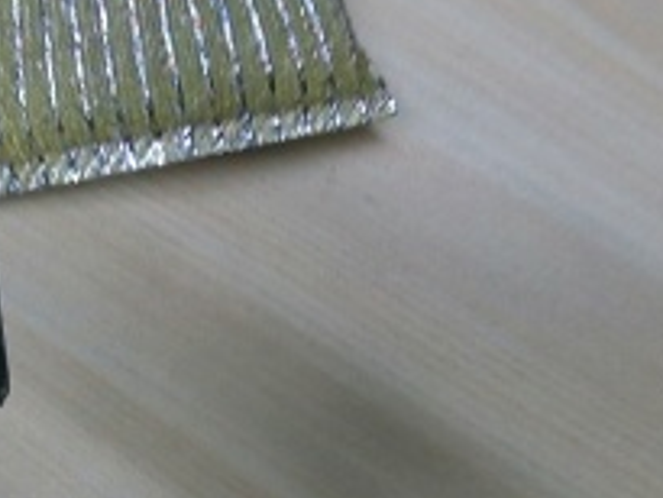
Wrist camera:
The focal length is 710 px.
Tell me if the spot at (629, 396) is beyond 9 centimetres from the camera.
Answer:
yep
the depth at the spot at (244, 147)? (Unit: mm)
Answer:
158 millimetres
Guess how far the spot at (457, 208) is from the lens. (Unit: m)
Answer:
0.161 metres
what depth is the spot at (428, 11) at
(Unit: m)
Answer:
0.171 metres
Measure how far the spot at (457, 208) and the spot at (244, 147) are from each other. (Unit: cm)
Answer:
5.0 centimetres
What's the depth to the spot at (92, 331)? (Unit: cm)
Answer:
14.9 centimetres
